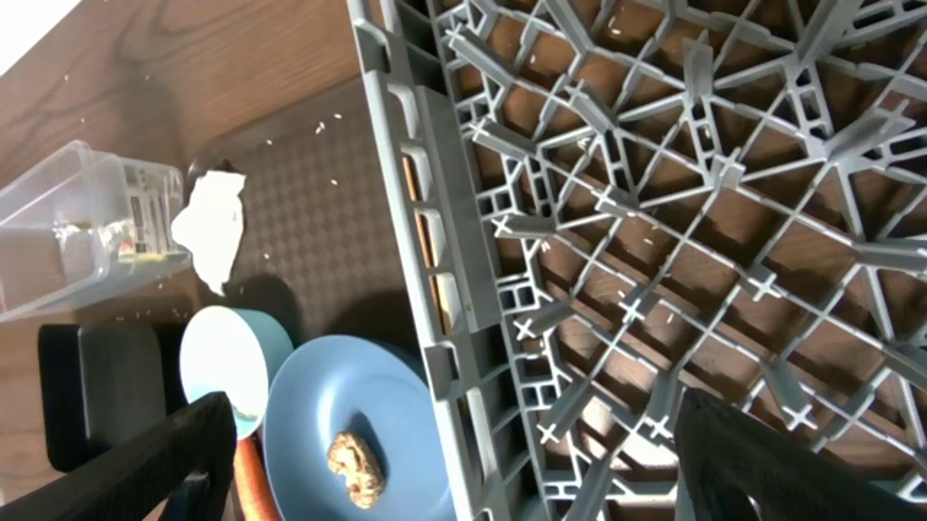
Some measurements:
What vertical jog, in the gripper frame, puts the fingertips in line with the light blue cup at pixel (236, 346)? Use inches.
down: 7.2 in
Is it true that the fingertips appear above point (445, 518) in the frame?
yes
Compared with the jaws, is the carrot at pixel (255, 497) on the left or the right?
left
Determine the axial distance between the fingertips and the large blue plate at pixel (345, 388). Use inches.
roughly 9.5 in
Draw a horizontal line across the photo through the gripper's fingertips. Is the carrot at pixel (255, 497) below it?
yes
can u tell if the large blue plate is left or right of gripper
left
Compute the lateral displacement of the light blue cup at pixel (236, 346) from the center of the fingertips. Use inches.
left: 8.2 in
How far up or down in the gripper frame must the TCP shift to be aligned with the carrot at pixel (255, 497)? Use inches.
down: 12.5 in
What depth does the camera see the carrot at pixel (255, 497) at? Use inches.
roughly 17.3 in
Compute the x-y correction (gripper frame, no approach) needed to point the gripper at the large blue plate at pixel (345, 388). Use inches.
left: 3.8 in, then down: 7.6 in
